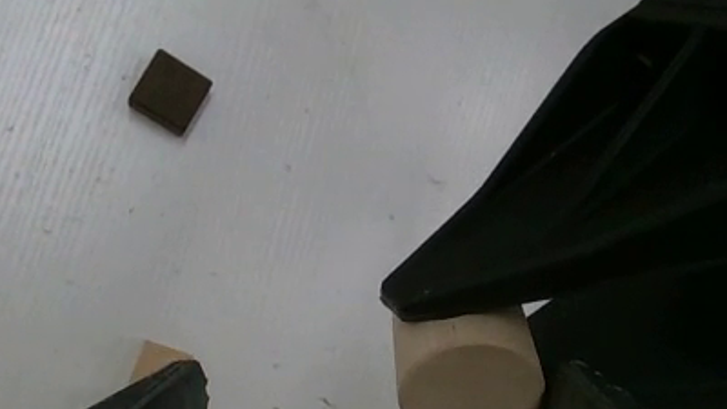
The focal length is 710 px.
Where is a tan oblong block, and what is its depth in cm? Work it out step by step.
Location: (471, 384)
Edge pixels: (399, 385), (540, 372)
Size in the image = √((540 - 399)² + (385 - 372)²) = 142 px
Actual size ≈ 2.8 cm
Distance = focal length · actual size / size in the image = 710 · 2.8 / 142 = 14.0 cm
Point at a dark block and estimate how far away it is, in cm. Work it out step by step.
Location: (171, 89)
Edge pixels: (141, 76), (199, 110)
Size in the image = √((199 - 141)² + (110 - 76)²) = 67 px
Actual size ≈ 3.0 cm
Distance = focal length · actual size / size in the image = 710 · 3.0 / 67 = 31.8 cm
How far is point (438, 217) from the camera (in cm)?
41.3
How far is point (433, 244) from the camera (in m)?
0.152
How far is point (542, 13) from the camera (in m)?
0.436
